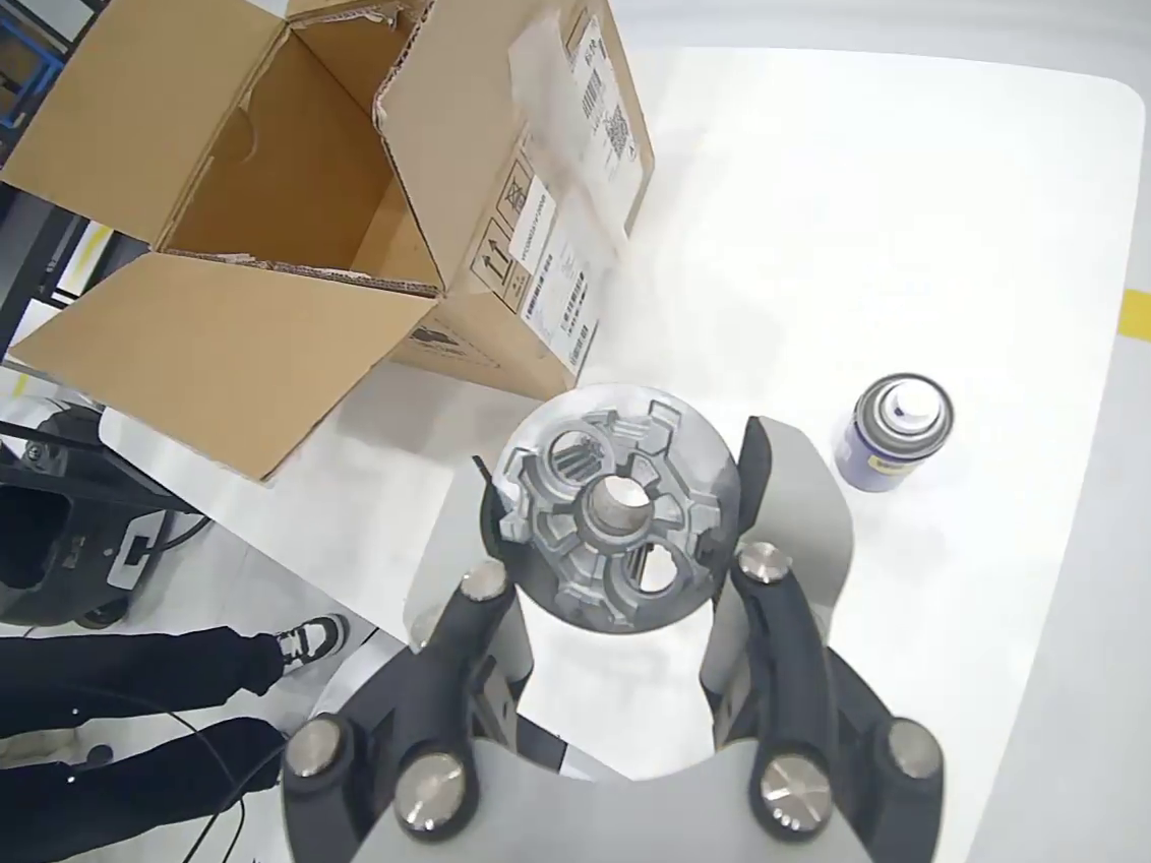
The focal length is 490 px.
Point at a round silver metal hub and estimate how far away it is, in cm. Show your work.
Location: (615, 520)
Edges: (603, 385), (637, 631)
Apparent size = √((637 - 603)² + (631 - 385)²) = 248 px
True size ≈ 5.3 cm
Distance from the camera = focal length · true size / apparent size = 490 · 5.3 / 248 = 10.5 cm
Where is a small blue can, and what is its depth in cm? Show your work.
Location: (894, 433)
Edges: (861, 395), (918, 464)
Apparent size = √((918 - 861)² + (464 - 395)²) = 89 px
True size ≈ 4.3 cm
Distance from the camera = focal length · true size / apparent size = 490 · 4.3 / 89 = 23.7 cm
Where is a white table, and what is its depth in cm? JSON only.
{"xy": [863, 202], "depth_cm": 36.9}
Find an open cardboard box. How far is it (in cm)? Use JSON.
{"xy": [306, 202], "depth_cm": 45.1}
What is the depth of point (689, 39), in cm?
129.0
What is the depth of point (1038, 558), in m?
0.284
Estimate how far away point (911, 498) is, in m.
0.312
